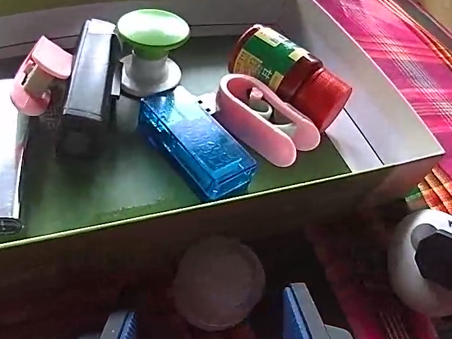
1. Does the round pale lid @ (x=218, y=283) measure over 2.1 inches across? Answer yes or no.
no
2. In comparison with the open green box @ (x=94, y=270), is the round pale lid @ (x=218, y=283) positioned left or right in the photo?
right
